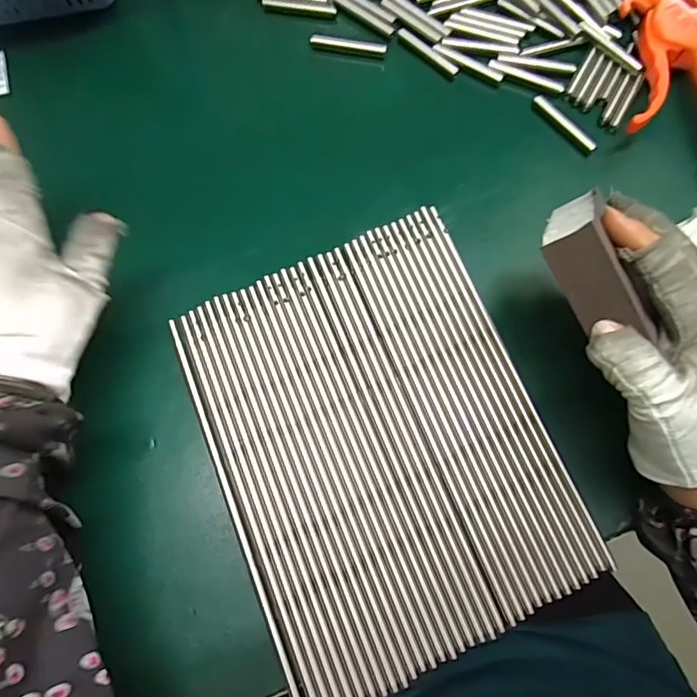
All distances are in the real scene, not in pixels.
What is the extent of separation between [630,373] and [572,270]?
5.2 cm

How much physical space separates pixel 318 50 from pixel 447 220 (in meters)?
0.18

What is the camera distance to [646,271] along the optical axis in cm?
21.4

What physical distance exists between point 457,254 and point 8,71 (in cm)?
37.5

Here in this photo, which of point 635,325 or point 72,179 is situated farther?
point 72,179

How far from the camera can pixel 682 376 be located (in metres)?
0.20

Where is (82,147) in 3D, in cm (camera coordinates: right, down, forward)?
(-19.2, -14.5, 36.5)

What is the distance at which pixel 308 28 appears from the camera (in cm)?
39.0

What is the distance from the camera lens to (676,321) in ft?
0.69

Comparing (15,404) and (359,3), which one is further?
(359,3)

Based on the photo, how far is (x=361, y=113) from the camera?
371mm

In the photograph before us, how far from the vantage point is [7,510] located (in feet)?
0.69

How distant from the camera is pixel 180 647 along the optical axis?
0.867 feet

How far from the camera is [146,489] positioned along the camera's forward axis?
0.967ft

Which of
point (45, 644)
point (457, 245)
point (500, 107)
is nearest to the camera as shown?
point (45, 644)

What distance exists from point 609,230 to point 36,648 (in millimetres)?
313

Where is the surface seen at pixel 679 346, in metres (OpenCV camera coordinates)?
(0.153, -0.001, 0.213)

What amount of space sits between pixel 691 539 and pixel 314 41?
1.374ft

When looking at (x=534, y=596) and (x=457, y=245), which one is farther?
(x=457, y=245)

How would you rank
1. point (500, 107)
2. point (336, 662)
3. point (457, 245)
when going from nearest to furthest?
point (336, 662)
point (457, 245)
point (500, 107)

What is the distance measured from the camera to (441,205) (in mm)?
333

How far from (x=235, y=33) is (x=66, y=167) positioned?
169 millimetres

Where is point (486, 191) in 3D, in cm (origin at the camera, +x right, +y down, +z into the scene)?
(9.9, -11.1, 34.1)
